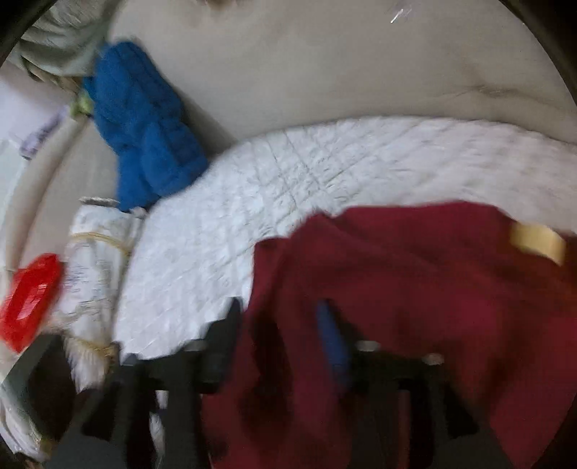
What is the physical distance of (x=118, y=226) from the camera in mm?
532

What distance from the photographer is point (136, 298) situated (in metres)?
0.366

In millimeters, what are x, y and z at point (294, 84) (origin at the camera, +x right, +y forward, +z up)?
(21, 253, 230)

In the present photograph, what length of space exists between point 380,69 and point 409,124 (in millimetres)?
72

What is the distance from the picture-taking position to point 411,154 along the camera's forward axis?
163 millimetres

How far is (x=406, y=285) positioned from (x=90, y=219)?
2.595 ft

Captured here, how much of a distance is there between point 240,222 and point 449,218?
220mm

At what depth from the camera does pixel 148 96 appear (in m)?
0.319

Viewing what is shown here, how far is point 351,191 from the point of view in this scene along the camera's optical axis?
18.6 centimetres

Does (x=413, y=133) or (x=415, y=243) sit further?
(x=413, y=133)

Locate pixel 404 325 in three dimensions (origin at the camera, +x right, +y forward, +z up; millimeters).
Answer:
(67, 99, -42)

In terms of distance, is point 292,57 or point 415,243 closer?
point 415,243

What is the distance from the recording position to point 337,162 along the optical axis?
215mm

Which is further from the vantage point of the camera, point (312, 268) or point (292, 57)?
point (292, 57)

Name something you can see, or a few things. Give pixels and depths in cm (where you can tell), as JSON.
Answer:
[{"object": "red garment", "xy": [415, 289], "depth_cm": 10.5}, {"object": "tan label", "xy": [537, 242]}, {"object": "blue padded garment", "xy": [144, 137], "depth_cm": 40.5}]

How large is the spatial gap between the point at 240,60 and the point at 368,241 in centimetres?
32.5

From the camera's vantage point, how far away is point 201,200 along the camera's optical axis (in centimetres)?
36.9

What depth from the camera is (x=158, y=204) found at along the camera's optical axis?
1.844 feet
